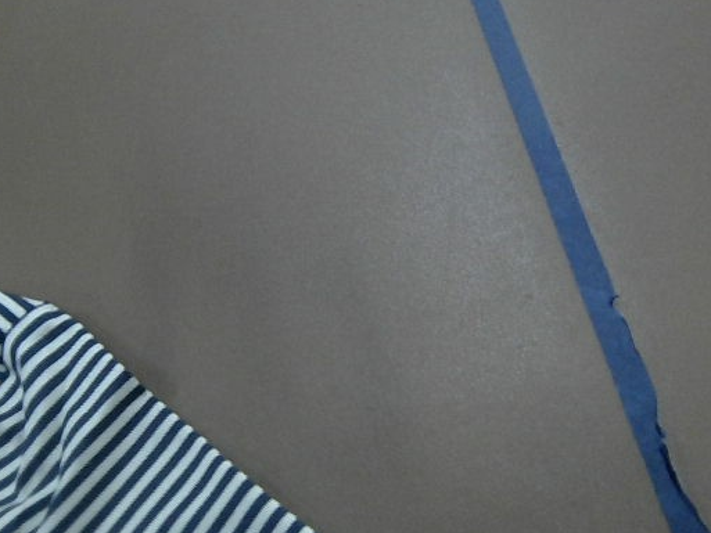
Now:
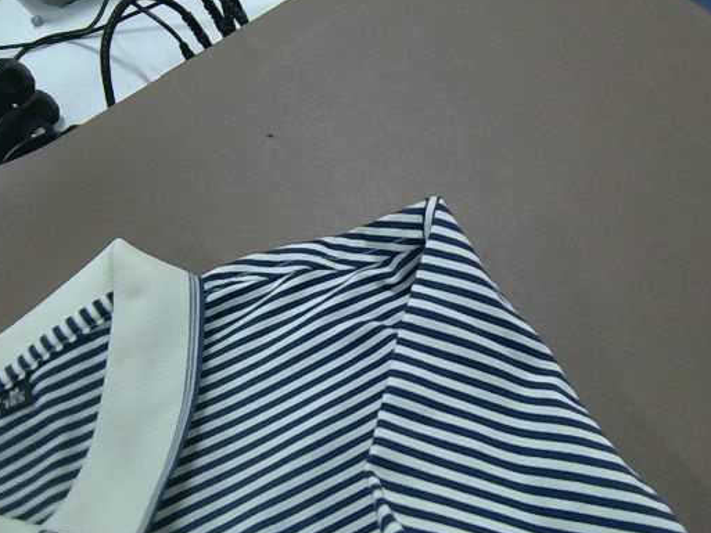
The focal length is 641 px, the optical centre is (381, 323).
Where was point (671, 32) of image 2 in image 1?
[465, 152]
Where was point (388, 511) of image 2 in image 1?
out of view
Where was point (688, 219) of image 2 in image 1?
[305, 424]
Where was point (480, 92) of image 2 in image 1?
[202, 147]
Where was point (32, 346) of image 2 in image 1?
out of view
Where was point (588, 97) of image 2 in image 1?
[310, 204]
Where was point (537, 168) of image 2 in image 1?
[192, 275]
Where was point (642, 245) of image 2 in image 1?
[231, 435]
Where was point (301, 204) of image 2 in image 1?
out of view
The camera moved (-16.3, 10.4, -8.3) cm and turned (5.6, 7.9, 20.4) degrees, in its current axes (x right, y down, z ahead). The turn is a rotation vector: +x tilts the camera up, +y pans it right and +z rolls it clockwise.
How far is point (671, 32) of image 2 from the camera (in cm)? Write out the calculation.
In image 1: (465, 152)
Lens distortion: small
Without the rotation = (465, 152) rotated by (-5.6, -7.9, -20.4) degrees = (325, 214)
Parallax in x = 325 - 671 = -346 px
Pixels from centre = 325 - 381 = -56 px
Depth = (focal length * move right - pixels from centre * move ahead) / parallax = (641 * (-16.3) - (-56) * (-8.3)) / (-346) = (-10448.3 - 464.8) / (-346) = -10913.1 / (-346) = 31.5 cm
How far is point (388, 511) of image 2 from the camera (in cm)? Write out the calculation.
In image 1: out of view, so can't triangulate
Depth ~ 21.5 cm
